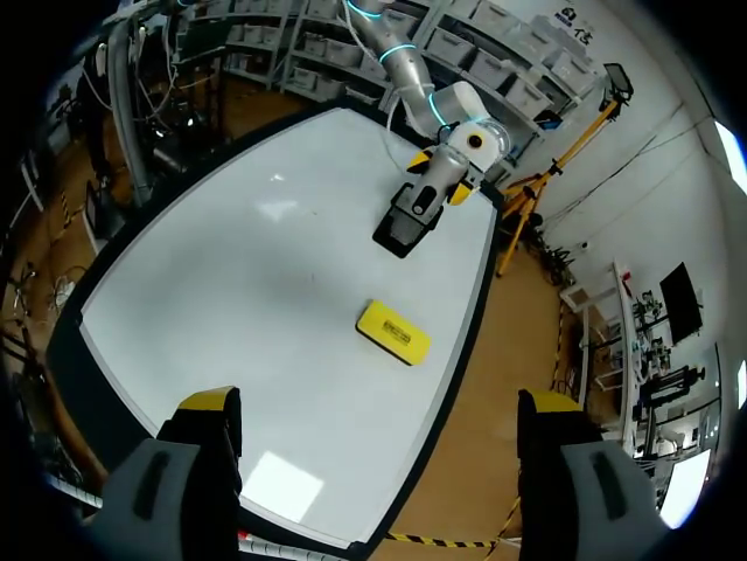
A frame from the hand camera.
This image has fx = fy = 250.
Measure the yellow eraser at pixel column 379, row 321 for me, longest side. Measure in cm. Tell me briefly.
About 11.2 centimeters, I think.

